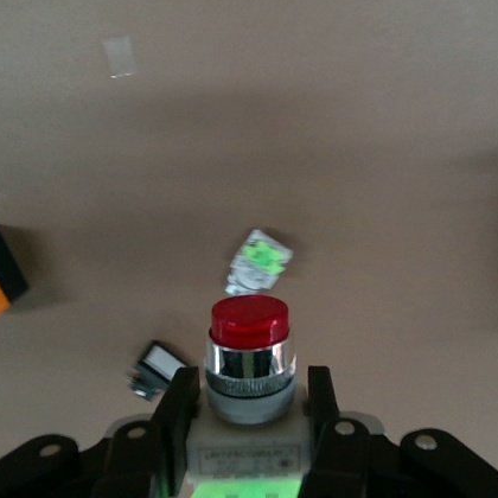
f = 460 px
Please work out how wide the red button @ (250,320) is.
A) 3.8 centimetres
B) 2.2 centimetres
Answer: B
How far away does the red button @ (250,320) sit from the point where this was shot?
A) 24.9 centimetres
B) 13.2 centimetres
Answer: B
